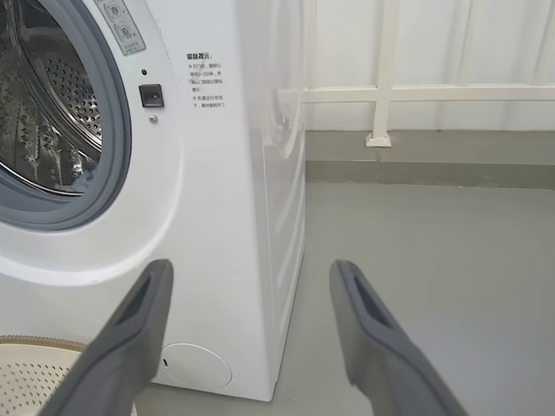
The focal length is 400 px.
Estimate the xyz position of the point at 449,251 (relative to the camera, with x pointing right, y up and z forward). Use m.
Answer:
(0.362, -0.093, 0.886)

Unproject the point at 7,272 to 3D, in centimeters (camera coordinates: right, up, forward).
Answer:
(-36.9, -8.8, 51.0)

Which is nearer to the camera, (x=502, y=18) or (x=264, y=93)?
(x=264, y=93)

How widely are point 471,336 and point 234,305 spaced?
436 mm

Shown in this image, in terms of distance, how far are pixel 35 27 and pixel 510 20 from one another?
1084mm

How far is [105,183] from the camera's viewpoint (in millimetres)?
417

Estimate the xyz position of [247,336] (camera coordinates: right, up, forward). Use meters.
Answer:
(-0.038, -0.158, 0.489)

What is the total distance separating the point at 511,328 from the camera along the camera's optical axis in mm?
693

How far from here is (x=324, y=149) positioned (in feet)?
3.946

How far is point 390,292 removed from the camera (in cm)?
78.1

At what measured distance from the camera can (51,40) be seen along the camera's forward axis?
690 millimetres

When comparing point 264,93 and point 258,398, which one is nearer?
point 264,93

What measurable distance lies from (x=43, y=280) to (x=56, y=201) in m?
0.115

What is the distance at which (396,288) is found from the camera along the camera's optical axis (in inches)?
31.07

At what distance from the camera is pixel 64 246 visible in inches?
19.22

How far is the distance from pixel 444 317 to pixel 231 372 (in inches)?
15.68

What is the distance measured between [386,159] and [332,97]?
0.755ft

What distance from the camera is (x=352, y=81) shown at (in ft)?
3.782

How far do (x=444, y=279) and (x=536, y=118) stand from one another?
739 millimetres

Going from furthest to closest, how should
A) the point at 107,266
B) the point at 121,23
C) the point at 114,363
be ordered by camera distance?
the point at 107,266, the point at 121,23, the point at 114,363

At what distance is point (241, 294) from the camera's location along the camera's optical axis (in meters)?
0.451

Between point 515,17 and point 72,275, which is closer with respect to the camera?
point 72,275

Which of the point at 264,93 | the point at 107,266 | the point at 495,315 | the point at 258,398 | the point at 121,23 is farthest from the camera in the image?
the point at 495,315
